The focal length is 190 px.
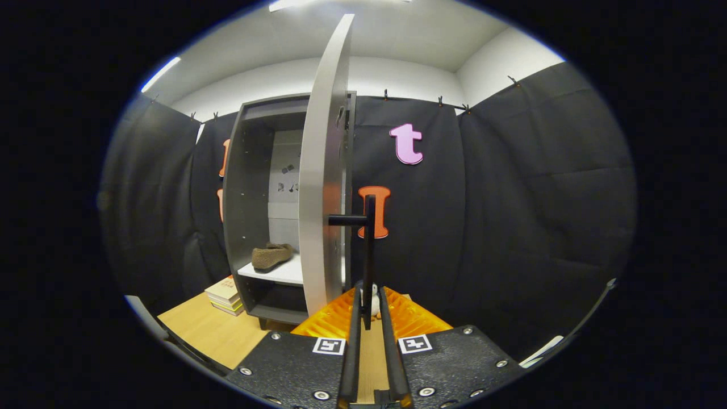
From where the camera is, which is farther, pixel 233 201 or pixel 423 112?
pixel 423 112

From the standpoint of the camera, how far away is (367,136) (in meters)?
0.98

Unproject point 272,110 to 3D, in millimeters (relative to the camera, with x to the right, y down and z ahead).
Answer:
(-293, -355, 431)

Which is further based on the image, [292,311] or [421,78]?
[421,78]

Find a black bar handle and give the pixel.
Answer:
(370,250)

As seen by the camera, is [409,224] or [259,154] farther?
[409,224]

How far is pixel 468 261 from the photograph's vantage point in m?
0.93

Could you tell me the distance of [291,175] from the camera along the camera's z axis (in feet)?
2.17

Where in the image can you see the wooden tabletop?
(210, 332)

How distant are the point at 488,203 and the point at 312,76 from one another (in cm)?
163.0

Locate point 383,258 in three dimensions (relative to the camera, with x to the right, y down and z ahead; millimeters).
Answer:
(80, 294, 990)

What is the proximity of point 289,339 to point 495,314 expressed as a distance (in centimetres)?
107.5

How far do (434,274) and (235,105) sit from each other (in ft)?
6.67

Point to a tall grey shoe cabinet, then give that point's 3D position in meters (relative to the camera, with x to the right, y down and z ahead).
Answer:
(245, 193), at (-0.398, -0.069, 0.507)

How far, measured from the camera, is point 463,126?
99.1 centimetres

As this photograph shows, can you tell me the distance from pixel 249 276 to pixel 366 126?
1.02 meters

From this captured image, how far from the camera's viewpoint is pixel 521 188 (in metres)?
0.65

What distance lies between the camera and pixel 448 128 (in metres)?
0.98

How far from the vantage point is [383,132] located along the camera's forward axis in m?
0.98

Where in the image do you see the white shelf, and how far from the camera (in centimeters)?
(279,272), 47.5 centimeters

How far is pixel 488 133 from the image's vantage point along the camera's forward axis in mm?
818
